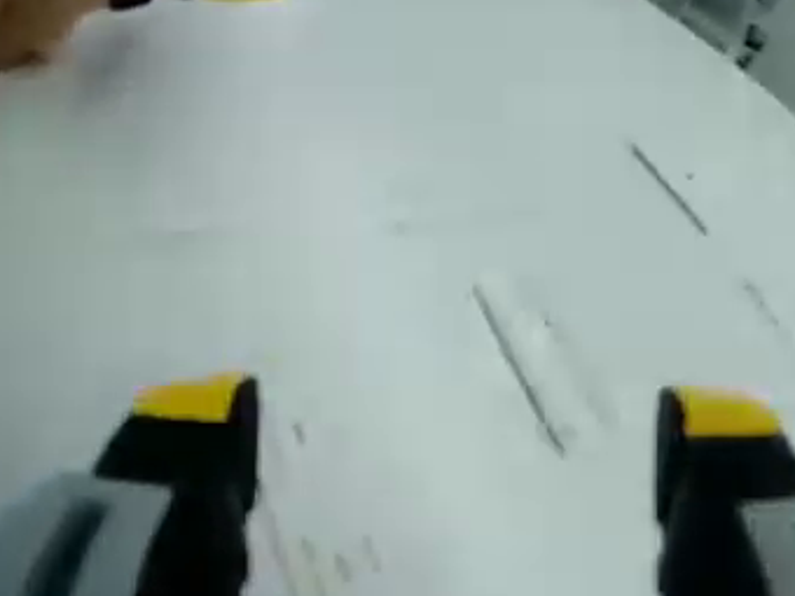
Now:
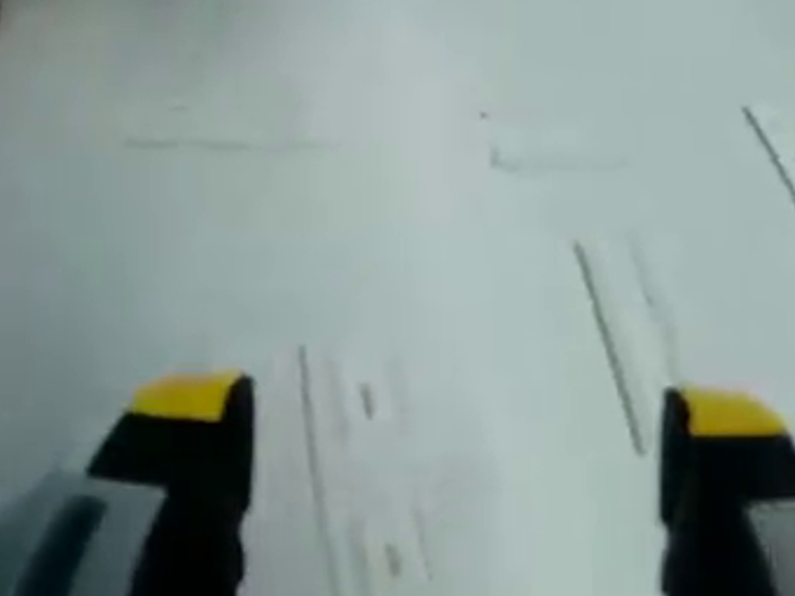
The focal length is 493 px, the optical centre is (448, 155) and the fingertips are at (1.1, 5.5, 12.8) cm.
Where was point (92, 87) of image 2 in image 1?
[39, 192]
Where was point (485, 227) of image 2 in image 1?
[389, 282]
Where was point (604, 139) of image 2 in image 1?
[493, 194]
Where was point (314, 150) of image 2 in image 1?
[233, 232]
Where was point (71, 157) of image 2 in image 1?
[25, 253]
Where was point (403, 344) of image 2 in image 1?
[326, 385]
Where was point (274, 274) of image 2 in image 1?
[208, 336]
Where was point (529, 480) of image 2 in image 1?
[458, 493]
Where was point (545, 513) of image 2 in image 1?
[480, 522]
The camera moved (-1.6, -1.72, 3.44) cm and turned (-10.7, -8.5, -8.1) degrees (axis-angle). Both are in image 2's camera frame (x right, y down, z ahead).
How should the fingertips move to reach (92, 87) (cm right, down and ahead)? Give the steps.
Match in image 1: (39, 192)
Lens distortion: too large to triangulate
Estimated depth ≈ 20.6 cm
Right of the camera ≈ -18.6 cm
Down from the camera ≈ -3.6 cm
From the fingertips = (right, down, depth) - fingertips = (-18.6, -3.6, 20.6) - (1.1, 5.5, 12.8) = (-19.7, -9.1, 7.8) cm
Between the fingers? no
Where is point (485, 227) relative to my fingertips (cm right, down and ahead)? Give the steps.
Match in image 1: (389, 282)
Lens distortion: small
Corrected for the turn = (389, 282) rotated by (10.7, 8.5, 8.1) degrees = (453, 183)
Disparity in y = 183 - 227 = -44 px
Pixels from centre = 183 - 155 = 28 px
Depth = (focal length · move down - pixels from centre · move ahead) / disparity = (493 · (-1.72) - 28 · 3.44) / (-44) = (-847.96 - 96.32) / (-44) = -944.28 / (-44) = 21.5 cm
Right of the camera = (x - centre x) · depth / focal length = (485 - 448) · 21.5 / 493 = 1.6 cm
Down from the camera = (y - centre y) · depth / focal length = (227 - 155) · 21.5 / 493 = 3.1 cm
From the fingertips = (right, down, depth) - fingertips = (1.6, 3.1, 21.5) - (1.1, 5.5, 12.8) = (0.5, -2.4, 8.7) cm
Between the fingers? no
